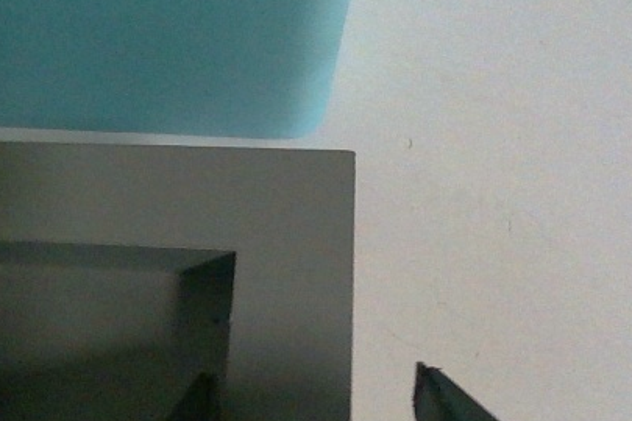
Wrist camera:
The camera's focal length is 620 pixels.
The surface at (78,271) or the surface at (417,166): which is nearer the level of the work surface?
the surface at (417,166)
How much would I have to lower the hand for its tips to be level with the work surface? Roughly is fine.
8 cm
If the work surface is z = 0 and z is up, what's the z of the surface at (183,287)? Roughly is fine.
8 cm
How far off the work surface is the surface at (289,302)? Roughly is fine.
9 cm
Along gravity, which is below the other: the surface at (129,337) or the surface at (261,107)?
the surface at (261,107)
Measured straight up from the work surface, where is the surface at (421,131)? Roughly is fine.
0 cm
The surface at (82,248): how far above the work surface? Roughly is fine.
9 cm
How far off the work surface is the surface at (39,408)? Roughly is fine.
8 cm
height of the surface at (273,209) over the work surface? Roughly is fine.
9 cm
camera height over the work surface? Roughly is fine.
18 cm
